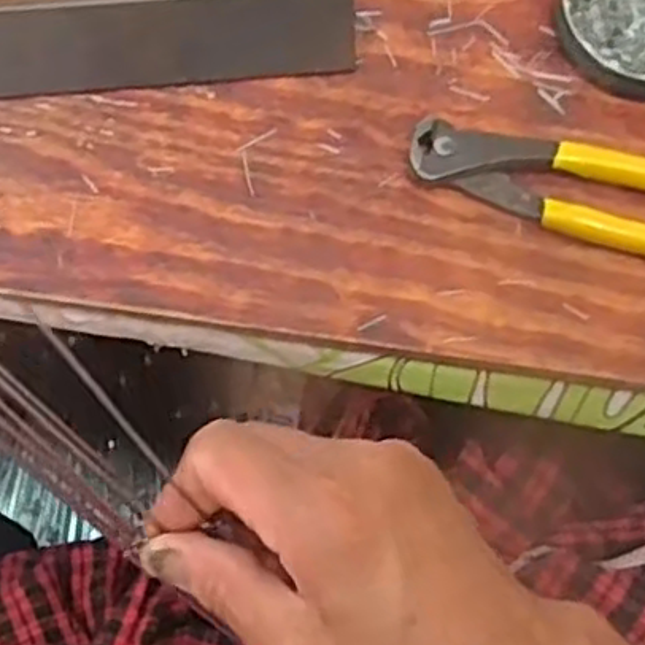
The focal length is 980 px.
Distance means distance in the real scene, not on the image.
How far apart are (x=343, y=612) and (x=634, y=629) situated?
0.227 m

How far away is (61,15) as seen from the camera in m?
0.420

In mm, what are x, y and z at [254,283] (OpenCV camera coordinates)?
(-29, -17, 415)

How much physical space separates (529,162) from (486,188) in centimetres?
2.2

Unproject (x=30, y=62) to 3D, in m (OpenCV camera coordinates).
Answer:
(-0.131, -0.117, 0.433)

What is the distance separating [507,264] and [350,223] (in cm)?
7.0

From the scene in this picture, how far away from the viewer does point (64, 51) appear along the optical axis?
0.430 meters

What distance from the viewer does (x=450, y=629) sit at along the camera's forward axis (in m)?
0.276

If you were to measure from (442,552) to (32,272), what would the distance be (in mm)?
221

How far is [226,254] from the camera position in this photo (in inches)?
16.48

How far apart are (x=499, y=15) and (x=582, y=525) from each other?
268 mm

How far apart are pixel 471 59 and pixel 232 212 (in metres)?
0.133

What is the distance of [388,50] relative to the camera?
0.452m

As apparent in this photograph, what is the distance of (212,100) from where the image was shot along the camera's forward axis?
0.442m

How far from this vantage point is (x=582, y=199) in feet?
1.413

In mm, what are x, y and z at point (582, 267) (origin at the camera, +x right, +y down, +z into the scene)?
(111, -24, 425)

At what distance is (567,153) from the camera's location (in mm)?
426

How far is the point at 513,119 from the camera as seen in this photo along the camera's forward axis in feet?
1.458
